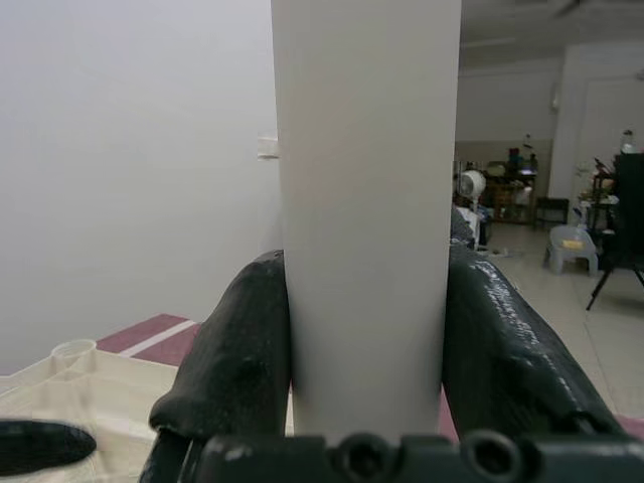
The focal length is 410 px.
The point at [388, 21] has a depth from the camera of 61 mm.
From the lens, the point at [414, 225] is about 69 mm away.
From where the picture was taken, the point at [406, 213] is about 68 mm away.
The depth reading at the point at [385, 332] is 72 mm.
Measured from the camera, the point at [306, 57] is 65 mm away.
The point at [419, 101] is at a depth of 65 mm.
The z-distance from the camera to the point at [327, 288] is 72 mm.
